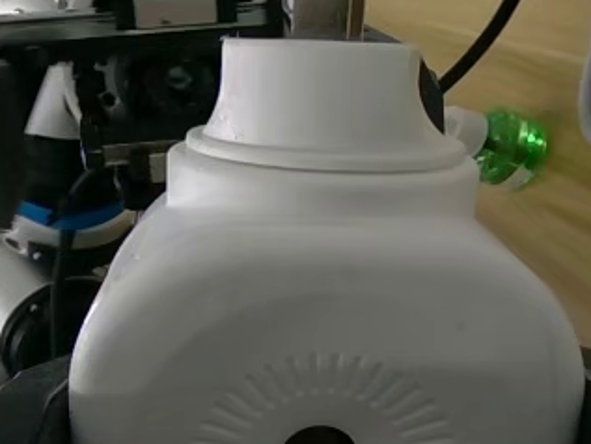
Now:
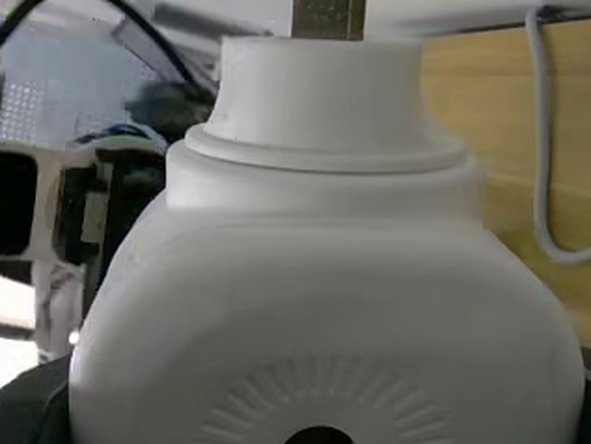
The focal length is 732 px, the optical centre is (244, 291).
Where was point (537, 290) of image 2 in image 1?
on the gripper
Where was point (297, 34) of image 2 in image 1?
on the gripper
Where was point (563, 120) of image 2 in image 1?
out of view
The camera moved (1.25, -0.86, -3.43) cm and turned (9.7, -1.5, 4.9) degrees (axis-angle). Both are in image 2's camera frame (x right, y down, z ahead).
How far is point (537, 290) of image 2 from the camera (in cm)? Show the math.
Same point in image 1: it moves with the camera, so can't triangulate
Depth ≈ 7.7 cm
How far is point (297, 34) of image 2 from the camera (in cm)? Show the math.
Same point in image 1: it moves with the camera, so can't triangulate
Depth ≈ 8.7 cm
